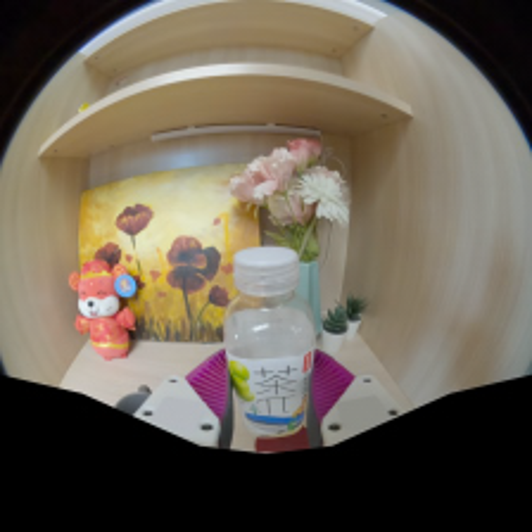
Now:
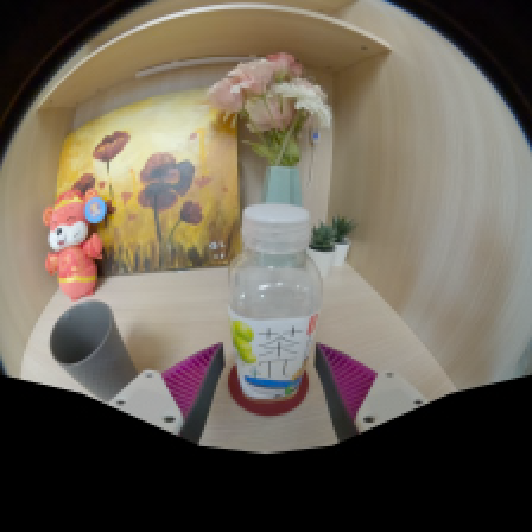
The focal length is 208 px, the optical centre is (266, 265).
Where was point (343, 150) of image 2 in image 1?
[358, 228]
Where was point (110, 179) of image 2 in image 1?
[137, 254]
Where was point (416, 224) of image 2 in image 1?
[418, 315]
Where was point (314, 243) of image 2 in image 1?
[327, 324]
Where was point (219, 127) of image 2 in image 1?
[242, 213]
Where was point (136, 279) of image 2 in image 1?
[167, 346]
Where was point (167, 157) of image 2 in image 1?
[193, 242]
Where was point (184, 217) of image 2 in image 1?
[212, 300]
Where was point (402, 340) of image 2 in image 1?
hidden
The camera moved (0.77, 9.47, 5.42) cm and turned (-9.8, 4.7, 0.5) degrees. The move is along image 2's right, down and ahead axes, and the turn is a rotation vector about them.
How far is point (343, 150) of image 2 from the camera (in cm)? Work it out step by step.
Same point in image 1: (358, 228)
Lens distortion: too large to triangulate
Estimated depth ~ 40.9 cm
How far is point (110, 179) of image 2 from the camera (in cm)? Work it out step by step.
Same point in image 1: (137, 254)
Lens distortion: too large to triangulate
Estimated depth ~ 31.4 cm
